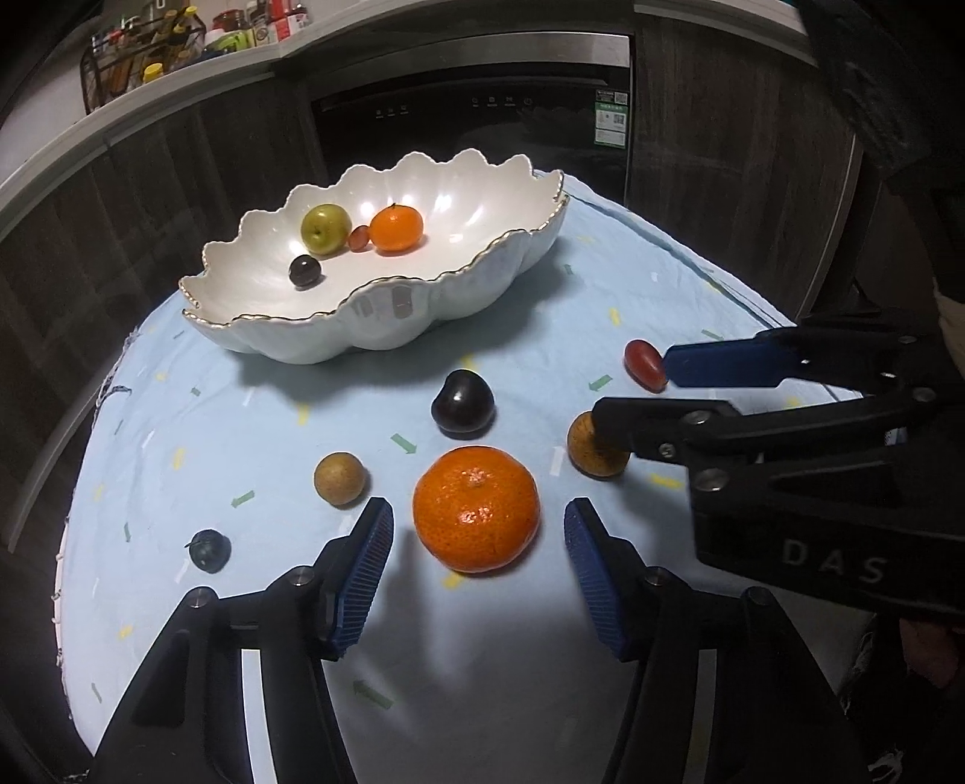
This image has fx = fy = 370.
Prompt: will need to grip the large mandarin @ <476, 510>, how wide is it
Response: 42 millimetres.

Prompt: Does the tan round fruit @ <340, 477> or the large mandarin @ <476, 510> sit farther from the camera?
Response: The tan round fruit.

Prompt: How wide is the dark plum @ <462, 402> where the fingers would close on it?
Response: 27 millimetres.

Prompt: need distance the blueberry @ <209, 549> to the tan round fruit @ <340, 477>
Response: 78 millimetres.

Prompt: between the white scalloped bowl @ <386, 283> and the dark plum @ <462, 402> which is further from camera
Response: The dark plum.

